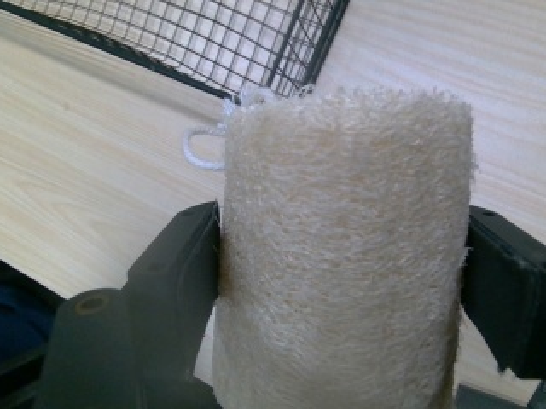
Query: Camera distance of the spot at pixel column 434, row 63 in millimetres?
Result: It's about 225 millimeters away.
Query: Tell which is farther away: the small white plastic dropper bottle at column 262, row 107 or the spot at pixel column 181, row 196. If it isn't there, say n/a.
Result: n/a
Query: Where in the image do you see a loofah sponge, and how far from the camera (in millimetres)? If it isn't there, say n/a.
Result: column 345, row 247, 69 millimeters
